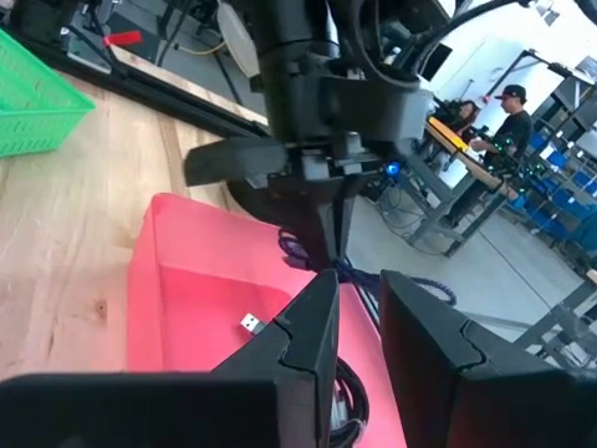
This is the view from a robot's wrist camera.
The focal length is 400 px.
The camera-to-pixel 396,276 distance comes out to 97 millimetres.
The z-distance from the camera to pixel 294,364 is 60 millimetres.
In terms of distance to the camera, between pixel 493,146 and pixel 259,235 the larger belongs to pixel 493,146.
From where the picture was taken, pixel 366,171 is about 289 millimetres away.
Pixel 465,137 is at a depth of 3355 millimetres.
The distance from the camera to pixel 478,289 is 3139 millimetres.
